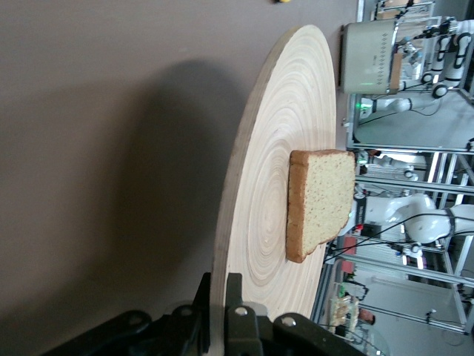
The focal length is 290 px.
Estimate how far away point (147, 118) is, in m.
0.20
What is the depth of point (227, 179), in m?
0.14
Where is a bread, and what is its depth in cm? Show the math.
Location: (321, 174)
Endpoints: (318, 244), (323, 151)
Span in pixels = √((323 − 318)² + (244 − 151)²) = 93 px
True span ≈ 10.2 cm
Distance from the camera = focal length × true span ÷ span in pixels = 290 × 10.2 ÷ 93 = 31.8 cm
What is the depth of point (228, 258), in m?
0.13
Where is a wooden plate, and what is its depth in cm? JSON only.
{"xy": [289, 116], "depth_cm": 24.2}
